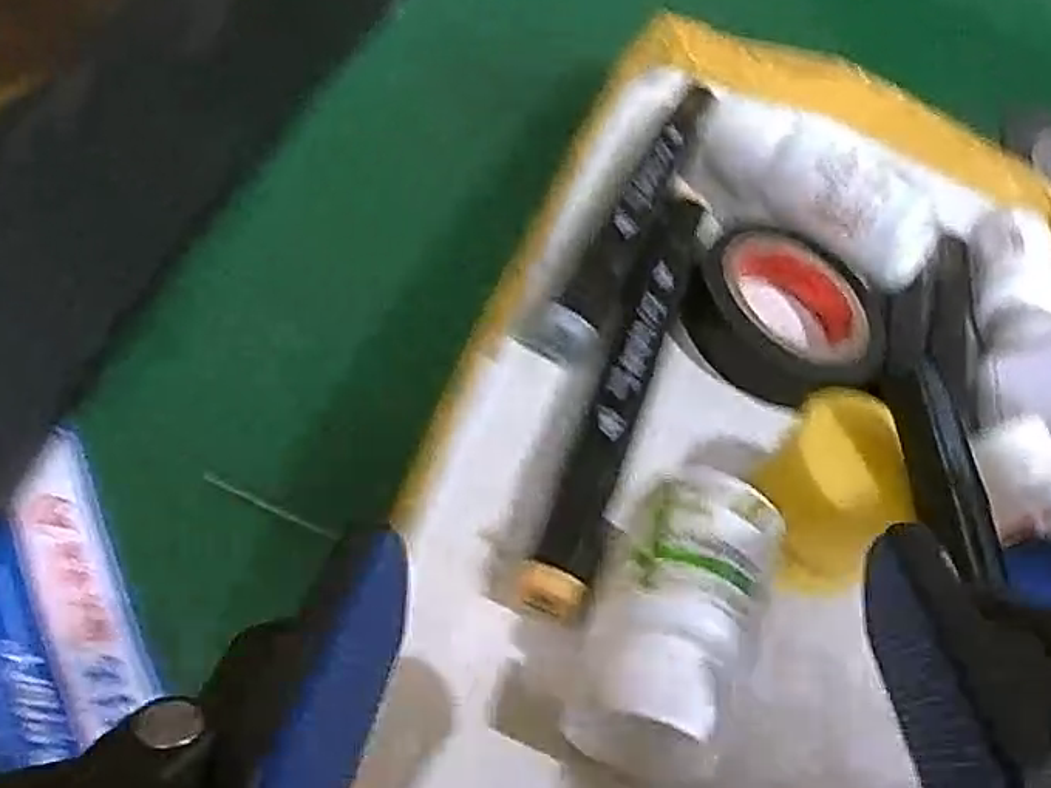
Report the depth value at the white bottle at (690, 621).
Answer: It's 16.2 cm away.
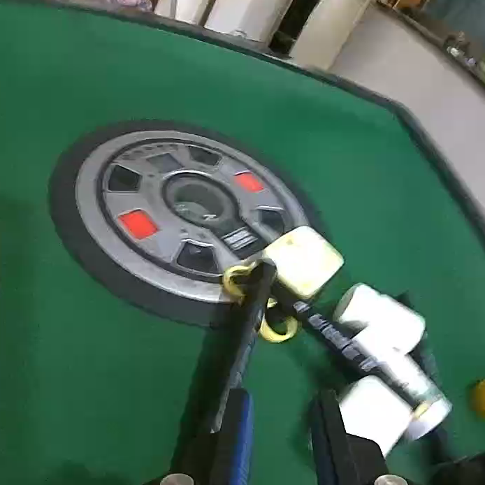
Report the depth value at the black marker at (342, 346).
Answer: It's 26.5 cm away.
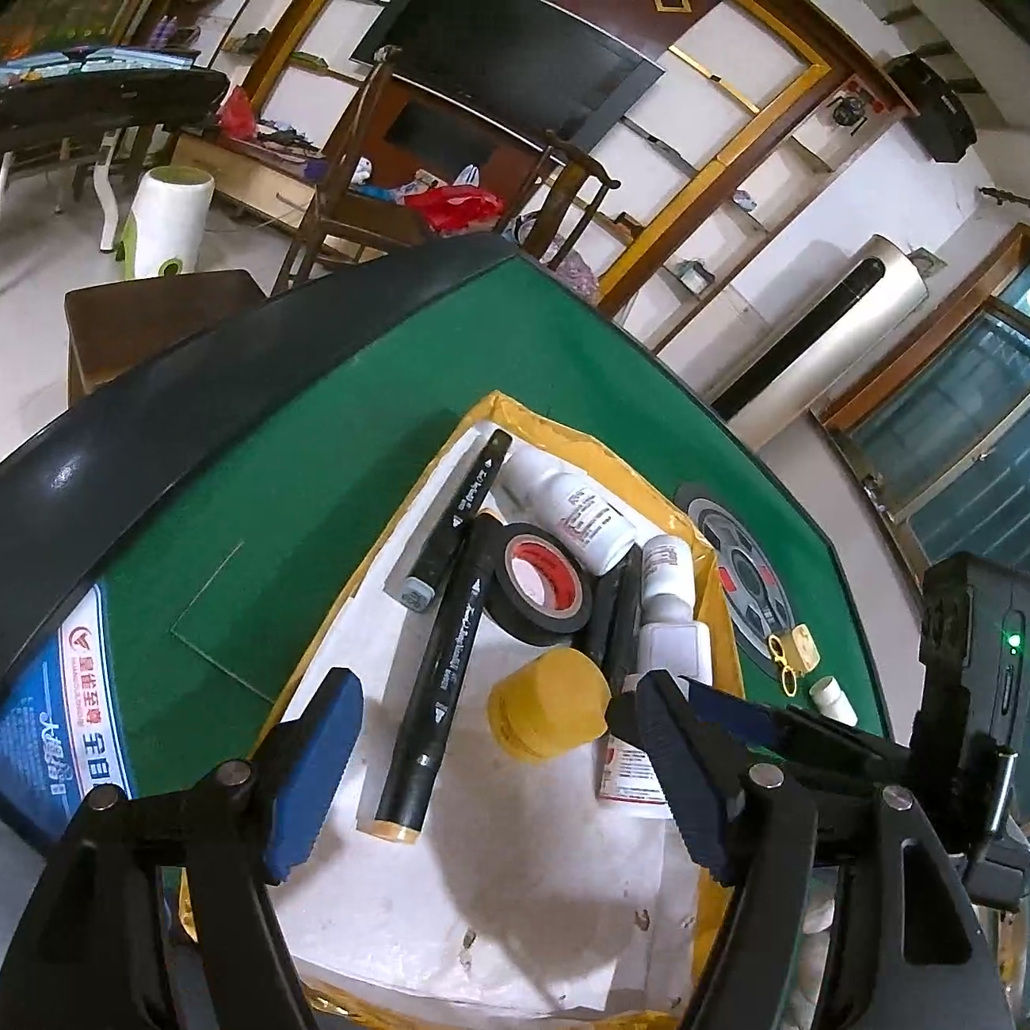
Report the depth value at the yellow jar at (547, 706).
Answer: It's 16.5 cm away.
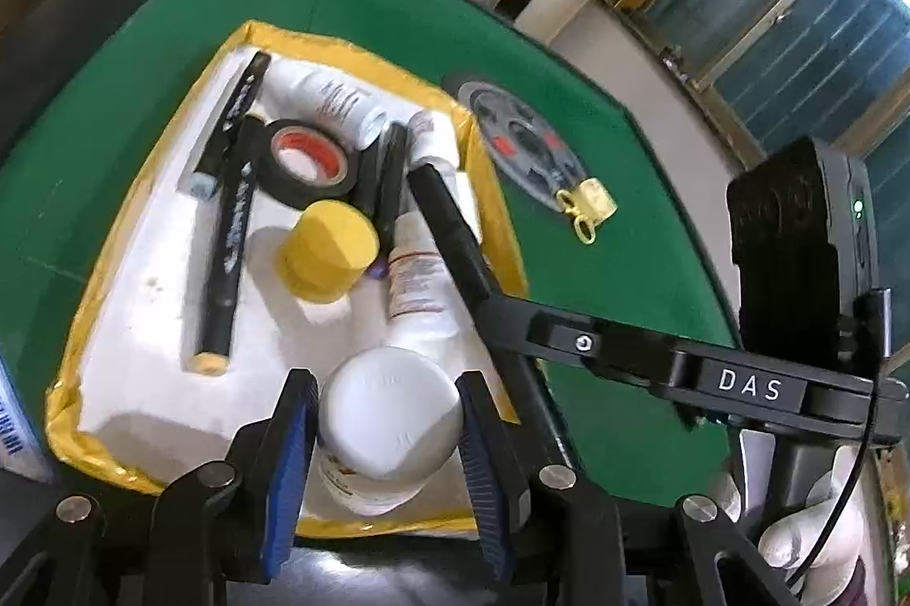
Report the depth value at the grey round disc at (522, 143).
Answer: It's 48.9 cm away.
